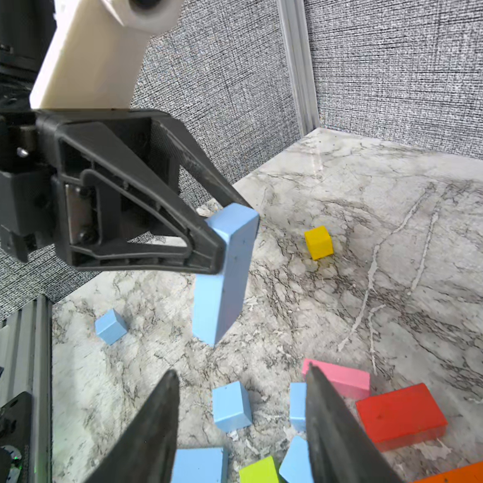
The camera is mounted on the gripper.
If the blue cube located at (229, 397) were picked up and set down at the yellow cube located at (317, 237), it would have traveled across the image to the right.
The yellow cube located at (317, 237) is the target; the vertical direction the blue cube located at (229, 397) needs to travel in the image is up.
